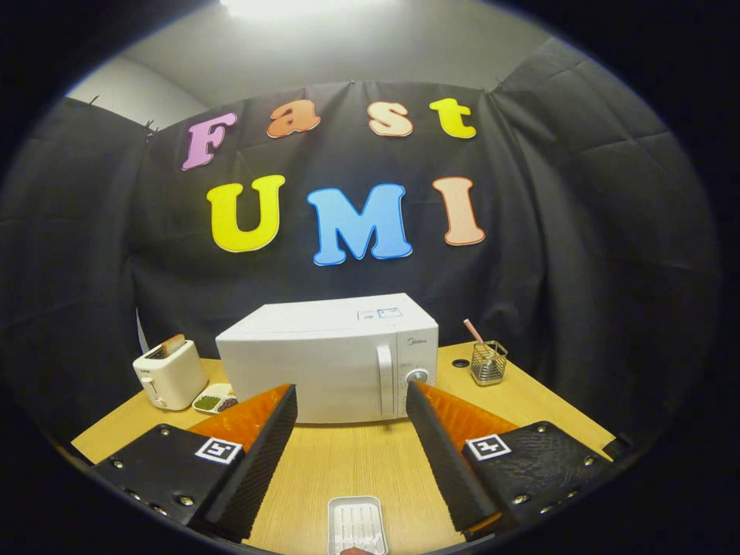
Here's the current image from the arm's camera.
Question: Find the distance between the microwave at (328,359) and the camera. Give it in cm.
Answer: 39.3 cm

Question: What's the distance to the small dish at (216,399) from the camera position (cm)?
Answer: 48.9 cm

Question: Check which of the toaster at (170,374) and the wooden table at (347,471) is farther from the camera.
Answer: the toaster

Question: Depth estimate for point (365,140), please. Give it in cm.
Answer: 83.4 cm

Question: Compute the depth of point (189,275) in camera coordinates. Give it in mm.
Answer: 803 mm

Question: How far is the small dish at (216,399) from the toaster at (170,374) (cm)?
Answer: 14.4 cm

